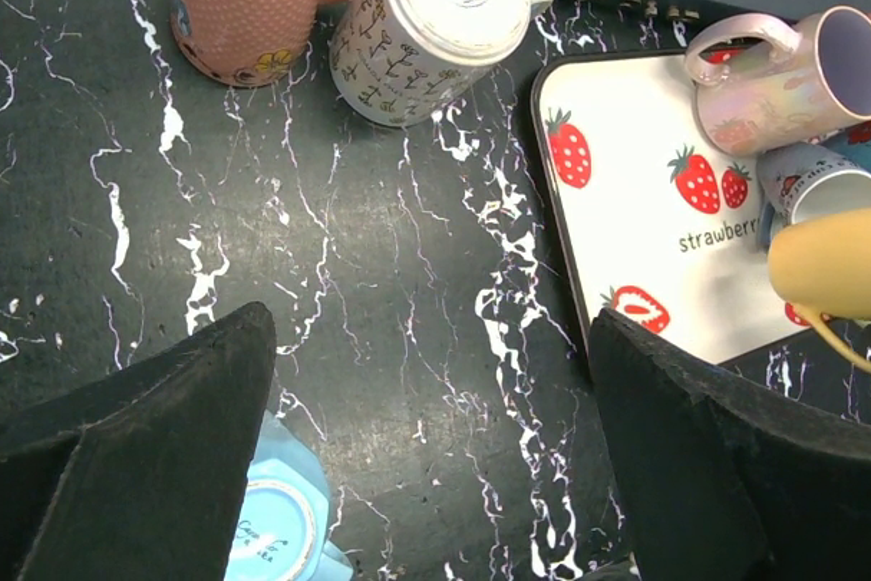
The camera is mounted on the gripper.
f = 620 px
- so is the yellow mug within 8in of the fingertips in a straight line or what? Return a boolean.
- False
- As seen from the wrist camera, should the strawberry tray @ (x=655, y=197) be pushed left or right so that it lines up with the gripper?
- Left.
